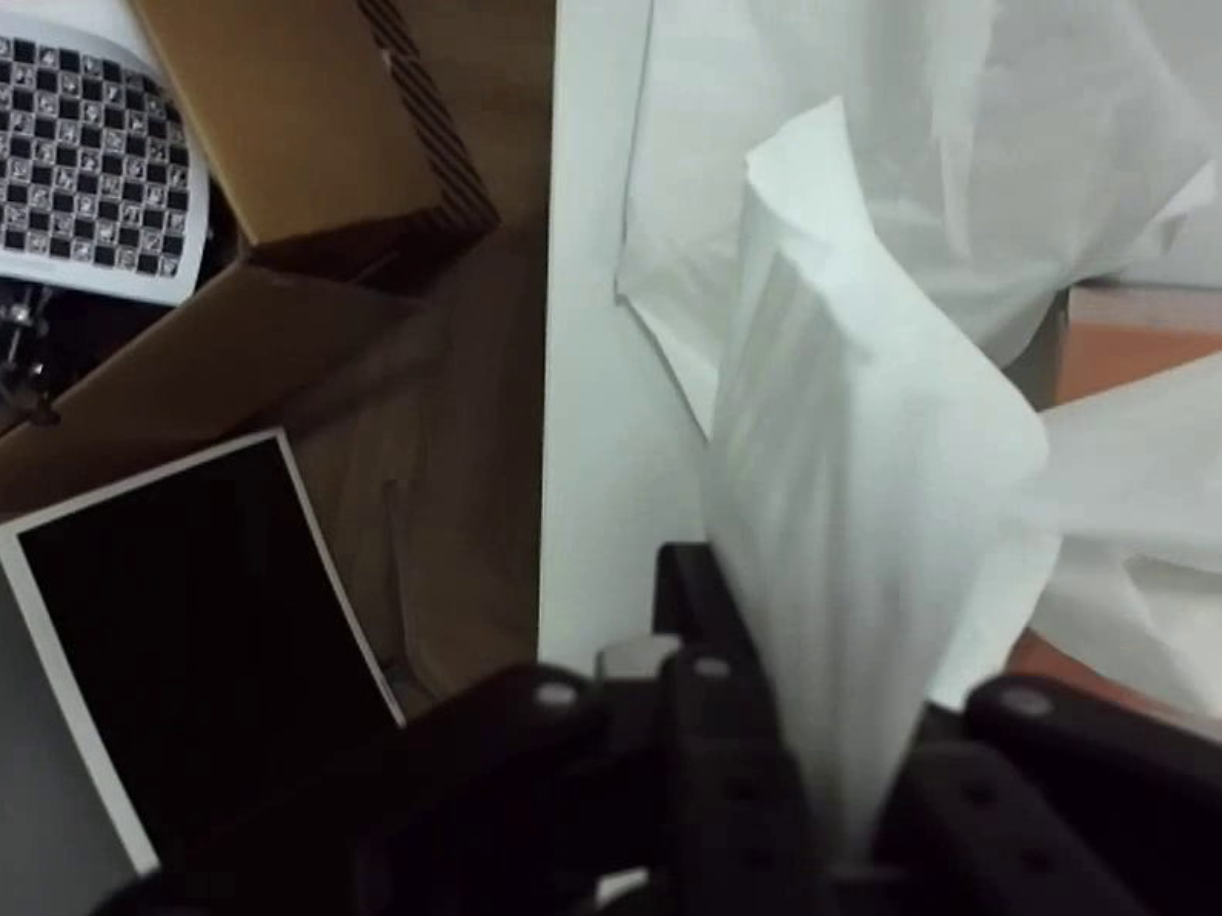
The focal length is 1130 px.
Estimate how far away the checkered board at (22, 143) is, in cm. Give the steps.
Real span ~ 20.9 cm
Opposite edges: (1, 272), (43, 24)
Span in the image = sqrt((43 - 1)**2 + (272 - 24)**2) = 252 px
Distance from the camera = focal length * real span / span in the image = 1130 * 20.9 / 252 = 93.7 cm
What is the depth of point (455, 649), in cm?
150.9
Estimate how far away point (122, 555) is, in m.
1.154
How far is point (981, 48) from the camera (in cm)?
42.6
